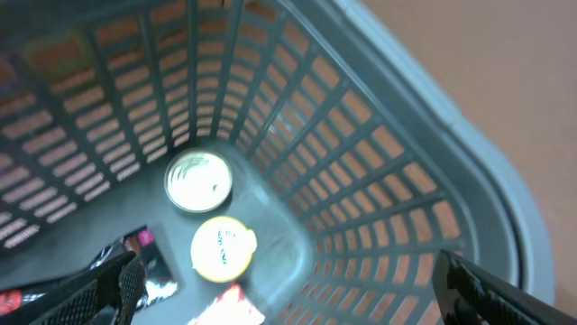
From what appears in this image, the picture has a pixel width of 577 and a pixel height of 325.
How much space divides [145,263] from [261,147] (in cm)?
17.8

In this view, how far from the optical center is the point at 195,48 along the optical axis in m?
0.24

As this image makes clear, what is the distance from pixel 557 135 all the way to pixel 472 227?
0.29 meters

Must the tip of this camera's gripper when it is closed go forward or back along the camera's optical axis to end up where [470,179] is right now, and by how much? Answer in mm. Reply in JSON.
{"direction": "forward", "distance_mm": 94}

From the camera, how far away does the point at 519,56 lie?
0.35m

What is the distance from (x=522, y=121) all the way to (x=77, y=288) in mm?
494

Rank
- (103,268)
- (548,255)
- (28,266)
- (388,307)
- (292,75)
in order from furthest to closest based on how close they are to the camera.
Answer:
(28,266)
(292,75)
(388,307)
(548,255)
(103,268)

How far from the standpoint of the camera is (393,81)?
192mm

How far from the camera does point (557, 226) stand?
17.22 inches

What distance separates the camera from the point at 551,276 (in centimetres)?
16.2

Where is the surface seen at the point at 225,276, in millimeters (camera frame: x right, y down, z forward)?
(-56, 101, 260)

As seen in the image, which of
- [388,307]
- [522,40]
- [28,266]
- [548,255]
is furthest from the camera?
[522,40]

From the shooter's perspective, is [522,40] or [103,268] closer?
[103,268]

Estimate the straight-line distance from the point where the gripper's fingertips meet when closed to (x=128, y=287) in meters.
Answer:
0.05

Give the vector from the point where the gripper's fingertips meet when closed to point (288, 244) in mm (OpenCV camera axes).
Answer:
(1, 70, 279)

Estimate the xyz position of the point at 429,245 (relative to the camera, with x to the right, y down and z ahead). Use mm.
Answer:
(106, 62, 220)

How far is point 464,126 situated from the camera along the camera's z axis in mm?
186

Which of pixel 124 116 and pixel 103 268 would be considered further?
pixel 124 116

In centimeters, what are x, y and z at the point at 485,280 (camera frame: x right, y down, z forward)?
(4.8, 2.9, 7.1)

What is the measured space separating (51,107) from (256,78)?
0.16 m

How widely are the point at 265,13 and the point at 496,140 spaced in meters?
0.40

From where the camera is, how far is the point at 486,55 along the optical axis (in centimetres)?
37.5

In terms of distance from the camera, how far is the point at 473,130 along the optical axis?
187 millimetres

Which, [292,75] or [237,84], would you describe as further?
[237,84]

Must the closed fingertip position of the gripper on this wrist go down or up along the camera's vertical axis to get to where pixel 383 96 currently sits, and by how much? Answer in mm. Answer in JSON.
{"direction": "up", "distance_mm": 80}

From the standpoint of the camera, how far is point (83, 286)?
0.07 meters

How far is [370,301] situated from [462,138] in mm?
146
